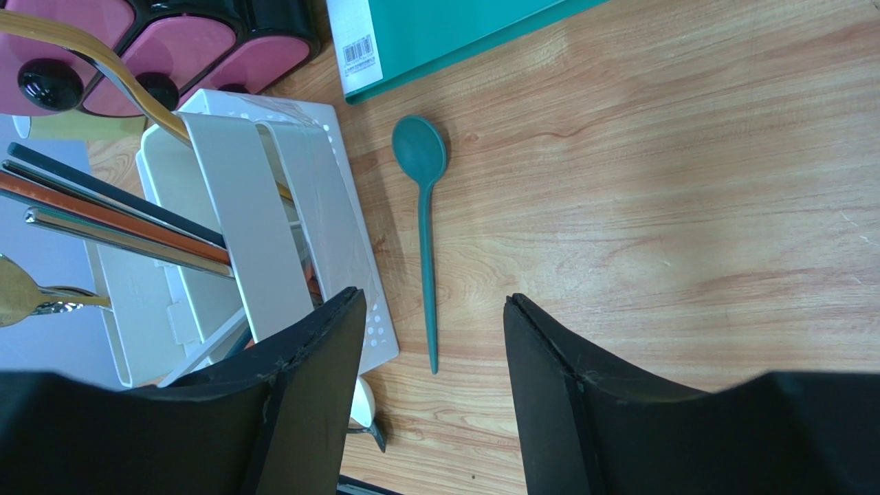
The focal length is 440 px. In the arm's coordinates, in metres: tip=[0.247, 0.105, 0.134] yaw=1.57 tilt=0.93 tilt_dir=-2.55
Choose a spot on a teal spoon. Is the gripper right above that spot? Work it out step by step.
Teal spoon: pixel (416, 139)
Going straight down, the gripper lands at: (567, 248)
Offset right in the image ≈ -0.093 m
Offset up in the image ≈ 0.064 m
Image right, in the arm's axes = (cos(yaw), sin(yaw)) = (cos(1.57), sin(1.57)) = (0.001, 1.000)
Image up, in the arm's axes = (-sin(yaw), cos(yaw)) = (-1.000, 0.001)
Move = offset right · image right + offset up · image up = -0.093 · (0.001, 1.000) + 0.064 · (-1.000, 0.001) = (-0.064, -0.093) m
Goal = tip + move = (0.247, 0.105) + (-0.064, -0.093) = (0.183, 0.012) m
Distance to move = √((-0.064)² + (-0.093)²) = 0.113 m
Lined up (within 0.02 m)? 0.113 ≥ 0.02, so no
